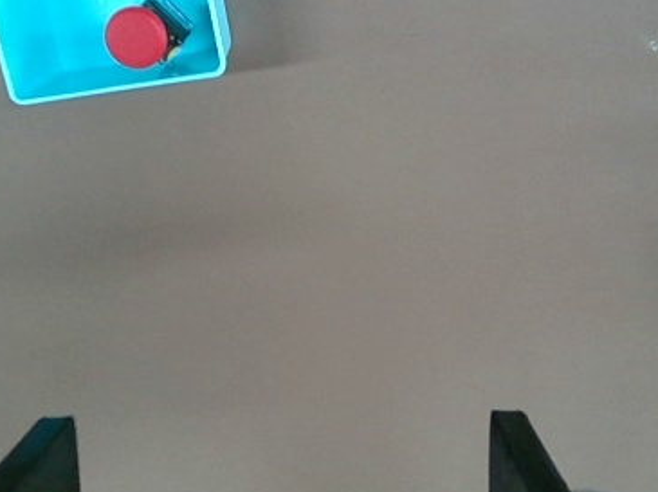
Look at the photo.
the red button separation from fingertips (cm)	32.0
